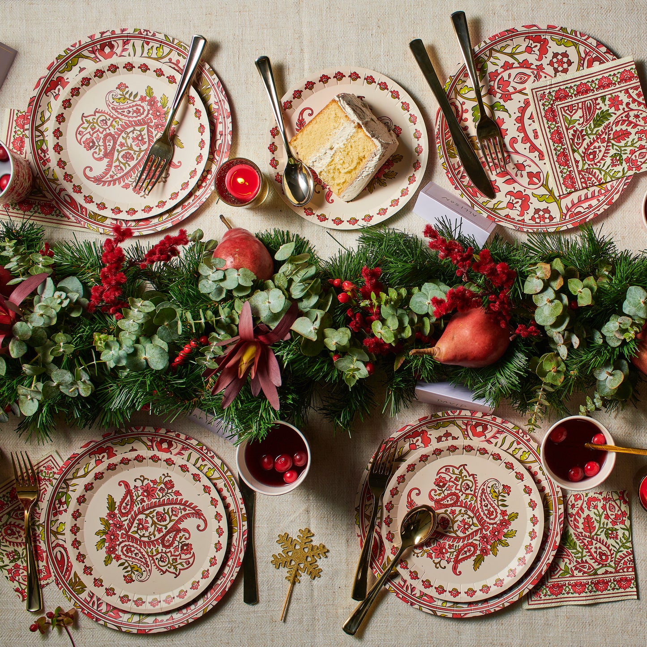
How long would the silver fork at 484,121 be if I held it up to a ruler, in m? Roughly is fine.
Around 0.20 meters, longest side.
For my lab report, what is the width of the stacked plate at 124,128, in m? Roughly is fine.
roughly 0.25 meters
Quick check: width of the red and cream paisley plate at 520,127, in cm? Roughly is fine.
The red and cream paisley plate at 520,127: about 25 centimeters.
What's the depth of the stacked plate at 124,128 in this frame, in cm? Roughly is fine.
82 centimeters.
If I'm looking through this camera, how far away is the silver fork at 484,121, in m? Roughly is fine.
Somewhere near 0.80 meters.
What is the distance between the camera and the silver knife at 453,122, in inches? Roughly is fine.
31 inches from the camera.
